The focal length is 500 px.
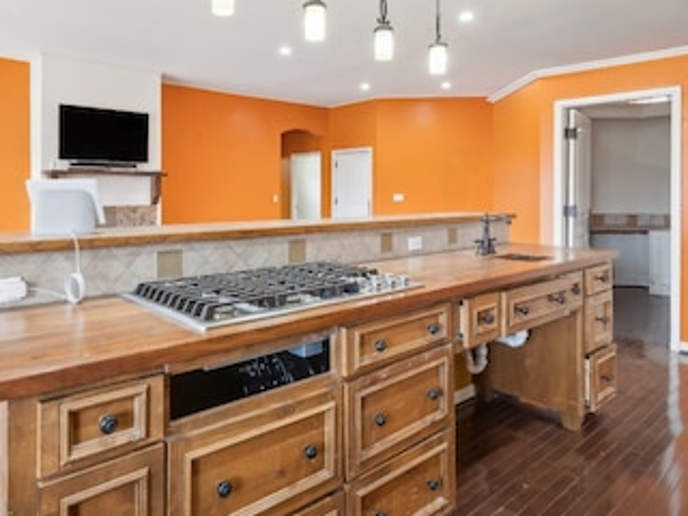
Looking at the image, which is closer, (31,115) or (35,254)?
(35,254)

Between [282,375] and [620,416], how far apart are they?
2.41m

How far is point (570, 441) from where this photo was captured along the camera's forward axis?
281 centimetres

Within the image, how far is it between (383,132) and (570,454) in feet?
20.6

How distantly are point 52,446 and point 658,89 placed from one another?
16.3 ft

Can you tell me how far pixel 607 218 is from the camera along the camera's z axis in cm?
727

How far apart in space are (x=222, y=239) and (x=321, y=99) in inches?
274

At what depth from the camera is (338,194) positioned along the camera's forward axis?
8899 mm

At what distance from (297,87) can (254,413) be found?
6577mm

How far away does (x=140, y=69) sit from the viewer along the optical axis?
5.60 m

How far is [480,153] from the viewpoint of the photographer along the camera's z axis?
821 centimetres

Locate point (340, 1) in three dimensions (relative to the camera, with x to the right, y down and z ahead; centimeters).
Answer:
(-6, -213, 389)

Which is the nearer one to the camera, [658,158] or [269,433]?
[269,433]

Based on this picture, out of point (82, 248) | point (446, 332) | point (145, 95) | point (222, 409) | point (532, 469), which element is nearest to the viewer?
point (222, 409)

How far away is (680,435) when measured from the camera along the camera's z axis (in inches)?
116

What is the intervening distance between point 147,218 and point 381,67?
354cm

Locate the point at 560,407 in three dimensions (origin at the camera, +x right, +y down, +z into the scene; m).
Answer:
(1.07, 0.74, 2.90)

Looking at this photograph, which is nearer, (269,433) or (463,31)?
(269,433)

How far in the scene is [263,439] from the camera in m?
1.30

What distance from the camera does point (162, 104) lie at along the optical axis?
255 inches

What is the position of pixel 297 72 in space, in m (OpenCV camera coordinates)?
(-0.66, -2.46, 6.22)

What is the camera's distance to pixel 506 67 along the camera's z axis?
20.5 feet

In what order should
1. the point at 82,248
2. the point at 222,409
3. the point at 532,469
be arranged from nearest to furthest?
the point at 222,409
the point at 82,248
the point at 532,469
